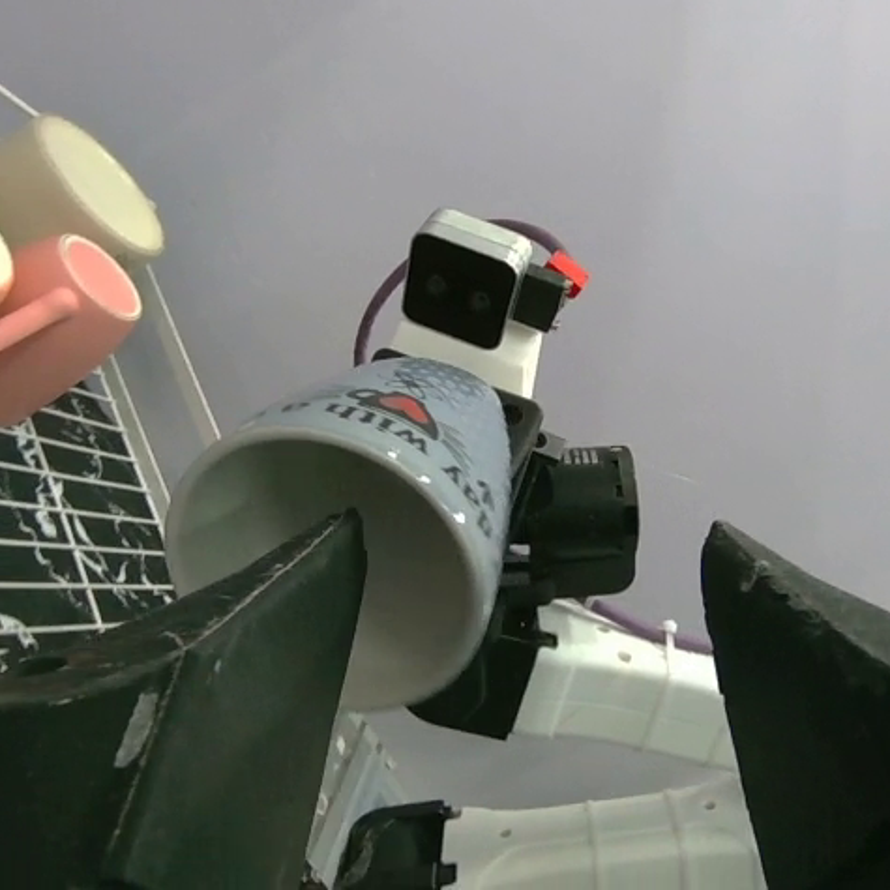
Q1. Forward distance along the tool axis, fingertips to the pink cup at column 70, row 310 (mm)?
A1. About 227 mm

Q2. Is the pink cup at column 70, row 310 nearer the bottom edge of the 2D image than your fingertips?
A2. No

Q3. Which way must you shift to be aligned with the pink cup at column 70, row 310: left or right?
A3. Left

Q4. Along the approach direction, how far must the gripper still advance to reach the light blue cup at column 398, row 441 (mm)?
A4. About 13 mm

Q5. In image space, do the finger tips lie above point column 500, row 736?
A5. Yes

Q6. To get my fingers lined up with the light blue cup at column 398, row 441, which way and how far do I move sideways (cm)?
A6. Left: 2.6 cm

